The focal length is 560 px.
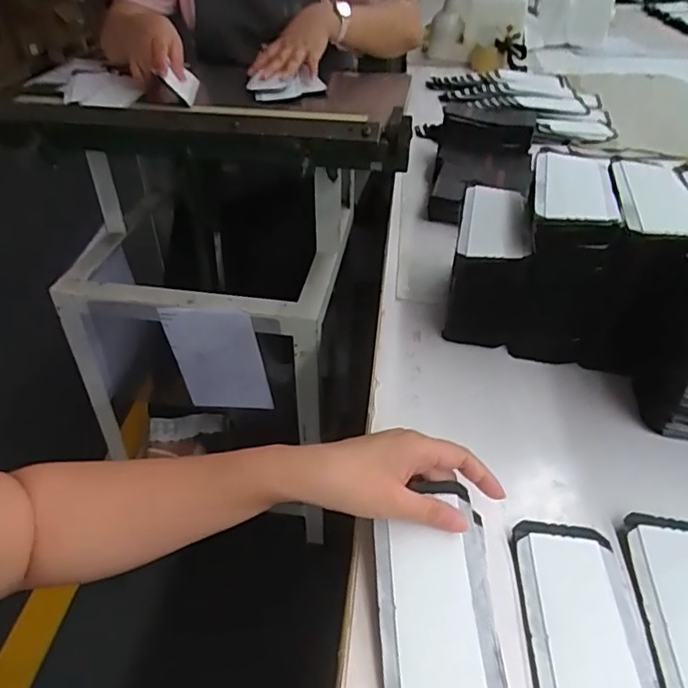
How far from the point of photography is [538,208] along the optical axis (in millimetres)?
522

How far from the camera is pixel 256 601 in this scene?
3.832 feet

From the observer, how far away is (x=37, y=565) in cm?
37.6

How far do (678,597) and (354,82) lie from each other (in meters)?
0.905

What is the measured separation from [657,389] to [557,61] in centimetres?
145.2

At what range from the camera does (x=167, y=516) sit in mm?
379

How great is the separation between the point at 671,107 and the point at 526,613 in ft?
4.259

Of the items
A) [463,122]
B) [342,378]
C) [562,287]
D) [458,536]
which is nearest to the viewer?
[458,536]

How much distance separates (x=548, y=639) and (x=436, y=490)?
0.384 feet

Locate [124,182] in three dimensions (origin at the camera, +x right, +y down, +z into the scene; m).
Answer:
(-0.353, -0.261, 0.898)

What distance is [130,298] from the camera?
84.2 centimetres

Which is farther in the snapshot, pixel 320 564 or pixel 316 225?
pixel 320 564

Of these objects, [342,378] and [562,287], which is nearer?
[562,287]

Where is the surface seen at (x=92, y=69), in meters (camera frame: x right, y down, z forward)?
(-0.408, -0.446, 0.906)

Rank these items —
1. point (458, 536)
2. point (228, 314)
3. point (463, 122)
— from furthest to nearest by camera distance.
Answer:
1. point (463, 122)
2. point (228, 314)
3. point (458, 536)

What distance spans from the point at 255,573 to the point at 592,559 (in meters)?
0.903

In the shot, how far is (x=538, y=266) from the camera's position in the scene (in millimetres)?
532

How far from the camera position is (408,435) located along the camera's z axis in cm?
39.3

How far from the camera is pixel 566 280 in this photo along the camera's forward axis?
533 millimetres

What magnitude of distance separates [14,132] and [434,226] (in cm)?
59.0

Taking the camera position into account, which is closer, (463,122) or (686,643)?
(686,643)

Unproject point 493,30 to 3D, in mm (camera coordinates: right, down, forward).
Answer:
(411, -865, 1535)

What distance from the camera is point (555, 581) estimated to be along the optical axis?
39.6 centimetres
